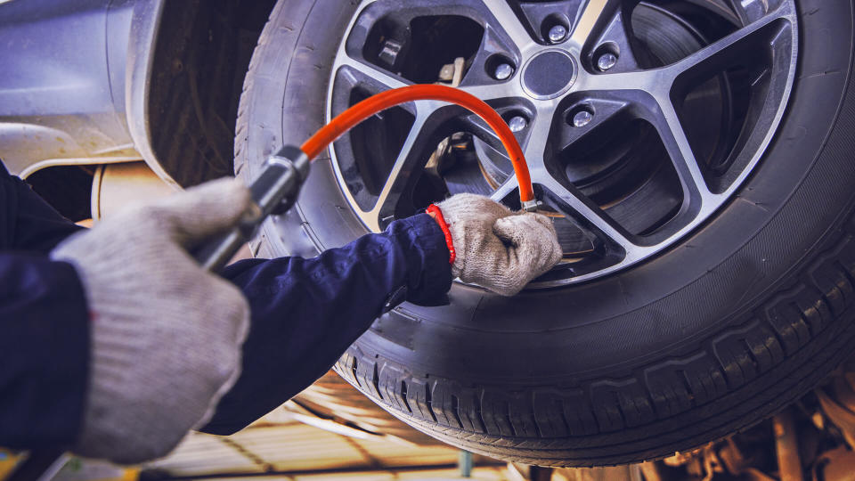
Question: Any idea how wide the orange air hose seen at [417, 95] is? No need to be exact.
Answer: 1 centimetre.

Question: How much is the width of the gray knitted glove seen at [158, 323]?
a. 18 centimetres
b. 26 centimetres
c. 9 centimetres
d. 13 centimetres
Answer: c

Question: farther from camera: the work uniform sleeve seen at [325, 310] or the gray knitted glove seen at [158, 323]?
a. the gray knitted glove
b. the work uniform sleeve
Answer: b

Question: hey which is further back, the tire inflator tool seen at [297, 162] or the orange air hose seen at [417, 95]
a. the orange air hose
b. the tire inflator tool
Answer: a

